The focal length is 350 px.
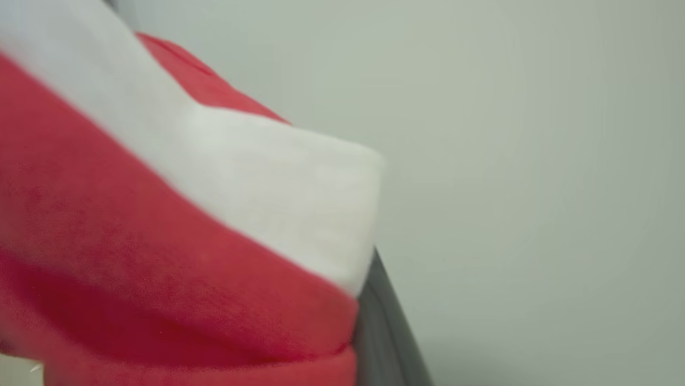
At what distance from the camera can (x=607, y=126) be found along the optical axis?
0.36 meters

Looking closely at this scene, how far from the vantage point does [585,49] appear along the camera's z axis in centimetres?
36.4

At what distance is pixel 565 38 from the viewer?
0.37 metres

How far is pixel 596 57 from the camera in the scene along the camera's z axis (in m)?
0.36

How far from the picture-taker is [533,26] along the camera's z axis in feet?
1.25

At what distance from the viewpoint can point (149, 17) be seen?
56.2 cm
